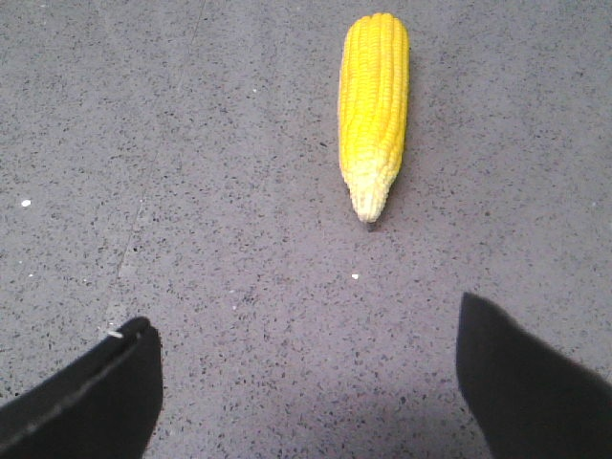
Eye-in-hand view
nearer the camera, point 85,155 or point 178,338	point 178,338
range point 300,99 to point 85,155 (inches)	7
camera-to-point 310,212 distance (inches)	13
